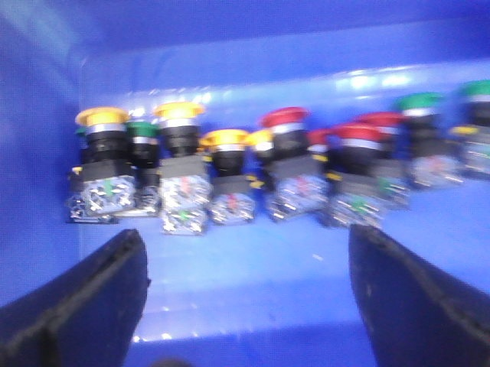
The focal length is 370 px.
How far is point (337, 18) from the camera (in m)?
0.332
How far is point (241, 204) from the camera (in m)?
0.297
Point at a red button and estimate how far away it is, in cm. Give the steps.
Pixel: (288, 115)
Edge pixels: (261, 121), (307, 111)
Apparent span = √((307 − 261)² + (121 − 111)²) = 47 px
True span ≈ 3.5 cm
Distance from the camera = focal length × true span ÷ apparent span = 370 × 3.5 ÷ 47 = 27.6 cm
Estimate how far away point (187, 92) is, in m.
0.344
